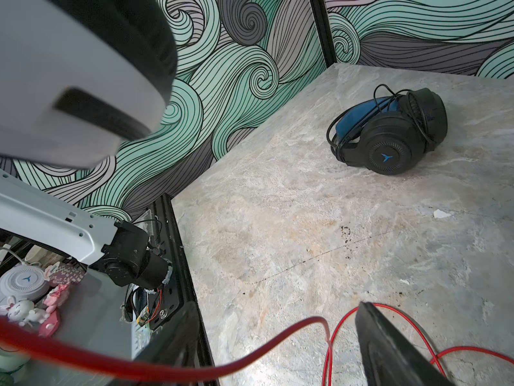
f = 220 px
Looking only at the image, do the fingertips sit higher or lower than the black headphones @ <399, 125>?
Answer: Lower
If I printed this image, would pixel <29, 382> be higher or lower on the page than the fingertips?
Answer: Lower
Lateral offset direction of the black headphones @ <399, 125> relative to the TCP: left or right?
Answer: Right
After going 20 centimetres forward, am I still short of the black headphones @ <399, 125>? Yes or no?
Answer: Yes
